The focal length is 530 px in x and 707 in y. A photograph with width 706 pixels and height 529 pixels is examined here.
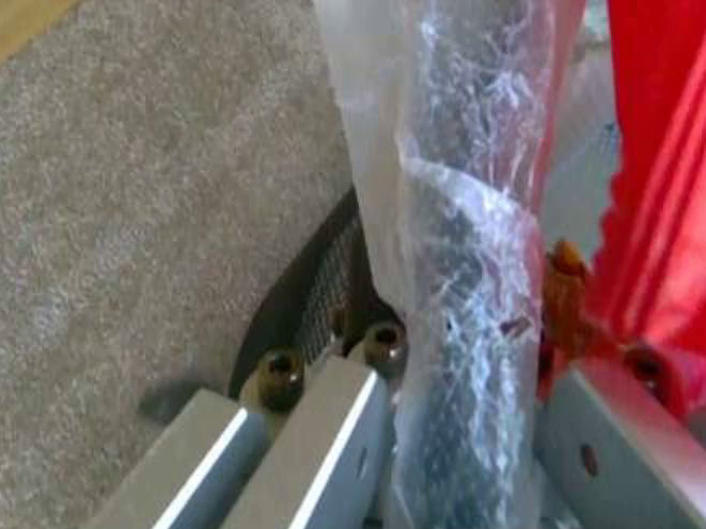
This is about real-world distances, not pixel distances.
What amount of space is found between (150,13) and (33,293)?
156 millimetres

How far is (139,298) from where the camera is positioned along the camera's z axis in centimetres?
33.4

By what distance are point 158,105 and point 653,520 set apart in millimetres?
345

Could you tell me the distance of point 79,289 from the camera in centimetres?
32.7

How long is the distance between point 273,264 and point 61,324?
0.421ft

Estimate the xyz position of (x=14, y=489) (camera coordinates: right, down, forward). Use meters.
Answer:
(-0.190, 0.094, 0.306)

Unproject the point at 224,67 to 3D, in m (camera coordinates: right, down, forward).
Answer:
(-0.090, -0.104, 0.365)

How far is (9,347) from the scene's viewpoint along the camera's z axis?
0.315 meters

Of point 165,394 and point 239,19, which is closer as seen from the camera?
point 165,394

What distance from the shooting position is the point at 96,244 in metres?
0.332

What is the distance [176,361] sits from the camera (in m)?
0.333

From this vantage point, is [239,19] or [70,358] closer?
[70,358]

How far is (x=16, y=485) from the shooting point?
0.306 meters

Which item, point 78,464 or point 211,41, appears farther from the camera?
point 211,41

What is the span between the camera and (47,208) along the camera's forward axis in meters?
0.329

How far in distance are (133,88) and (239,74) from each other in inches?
2.76

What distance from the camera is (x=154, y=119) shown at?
35.0cm

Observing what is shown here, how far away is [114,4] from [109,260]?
0.131 meters

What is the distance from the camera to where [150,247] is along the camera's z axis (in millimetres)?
339

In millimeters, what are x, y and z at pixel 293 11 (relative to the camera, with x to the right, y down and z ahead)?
(-44, -141, 381)

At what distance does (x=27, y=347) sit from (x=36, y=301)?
0.021 metres
